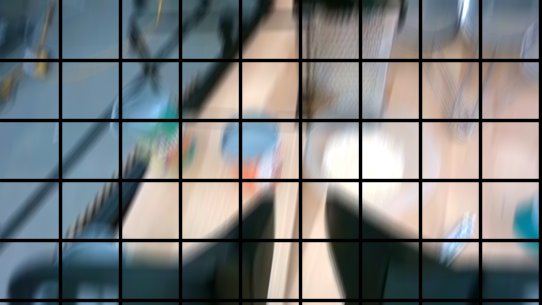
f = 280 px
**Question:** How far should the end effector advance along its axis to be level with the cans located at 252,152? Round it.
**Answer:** 7 inches

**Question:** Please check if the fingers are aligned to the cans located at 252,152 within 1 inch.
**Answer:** Nope

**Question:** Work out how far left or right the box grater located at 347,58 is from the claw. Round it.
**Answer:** 3 inches to the right

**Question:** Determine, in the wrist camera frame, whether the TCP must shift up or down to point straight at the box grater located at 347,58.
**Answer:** Up

